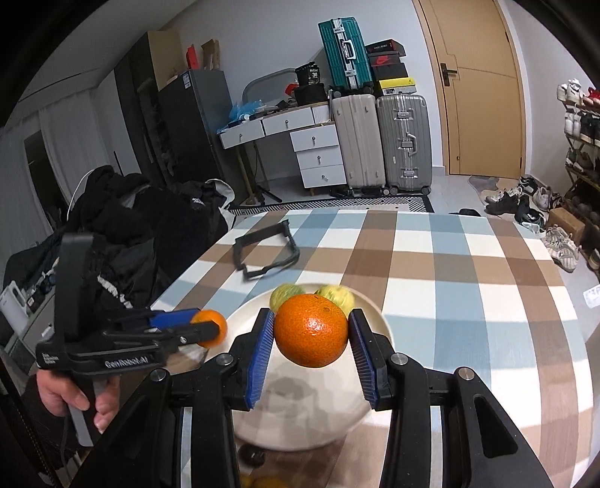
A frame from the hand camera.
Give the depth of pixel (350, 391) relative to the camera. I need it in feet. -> 0.6
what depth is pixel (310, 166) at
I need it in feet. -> 5.5
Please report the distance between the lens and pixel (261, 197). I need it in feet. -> 7.0
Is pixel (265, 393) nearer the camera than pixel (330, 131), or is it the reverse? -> pixel (265, 393)
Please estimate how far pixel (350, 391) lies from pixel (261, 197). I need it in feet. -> 7.0
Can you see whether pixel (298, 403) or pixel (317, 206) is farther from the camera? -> pixel (317, 206)
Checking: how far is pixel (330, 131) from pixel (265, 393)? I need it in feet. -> 5.4
